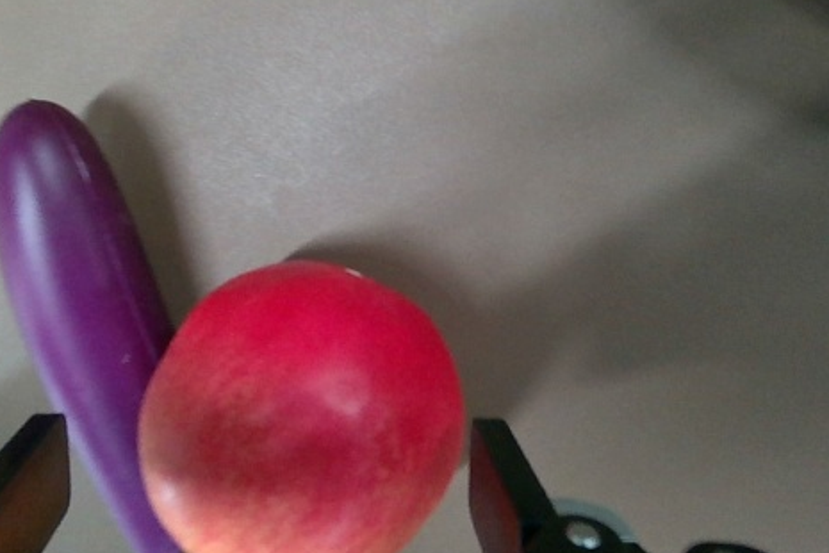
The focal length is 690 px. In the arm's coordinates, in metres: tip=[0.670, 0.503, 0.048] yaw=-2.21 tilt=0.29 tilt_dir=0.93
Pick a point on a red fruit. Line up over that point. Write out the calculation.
Red fruit: at (303, 414)
Spot straight below the gripper: (276, 432)
Gap right in the picture ≈ 0.011 m
Gap up in the picture ≈ 0.013 m
Picture right, in the arm's axes = (cos(yaw), sin(yaw)) = (cos(-2.21), sin(-2.21)) = (-0.597, -0.803)
Picture up, in the arm's axes = (-sin(yaw), cos(yaw)) = (0.803, -0.597)
Move = gap right * picture right + gap up * picture up = 0.011 * (-0.597, -0.803) + 0.013 * (0.803, -0.597) = (0.004, -0.017) m
Target = tip + move = (0.670, 0.503) + (0.004, -0.017) = (0.674, 0.486) m
Length of the move = sqrt(0.004^2 + (-0.017)^2) = 0.017 m
Already lined up (within 0.02 m)? 0.017 < 0.02, so yes
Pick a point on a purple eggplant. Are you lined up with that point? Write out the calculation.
Purple eggplant: at (81, 286)
Spot straight below the gripper: (276, 432)
Gap right in the picture ≈ -0.055 m
Gap up in the picture ≈ 0.031 m
Picture right, in the arm's axes = (cos(yaw), sin(yaw)) = (cos(-2.21), sin(-2.21)) = (-0.597, -0.803)
Picture up, in the arm's axes = (-sin(yaw), cos(yaw)) = (0.803, -0.597)
Move = gap right * picture right + gap up * picture up = -0.055 * (-0.597, -0.803) + 0.031 * (0.803, -0.597) = (0.058, 0.026) m
Target = tip + move = (0.670, 0.503) + (0.058, 0.026) = (0.728, 0.529) m
Length of the move = sqrt(0.058^2 + 0.026^2) = 0.064 m
Lined up (within 0.02 m)? 0.064 >= 0.02, so no
